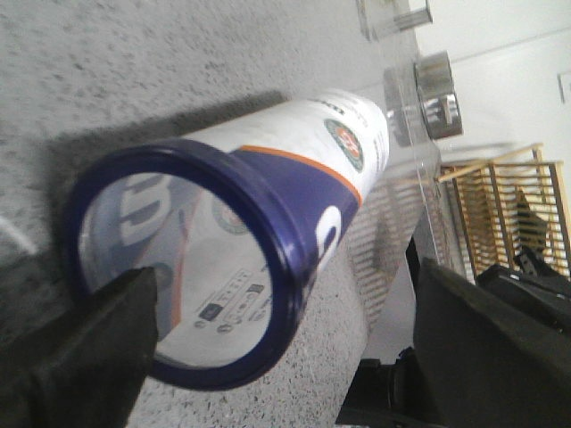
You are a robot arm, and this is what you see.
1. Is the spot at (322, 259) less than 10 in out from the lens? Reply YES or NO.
YES
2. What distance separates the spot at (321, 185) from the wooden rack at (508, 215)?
47.2 in
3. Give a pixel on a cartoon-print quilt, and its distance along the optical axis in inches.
cartoon-print quilt not found
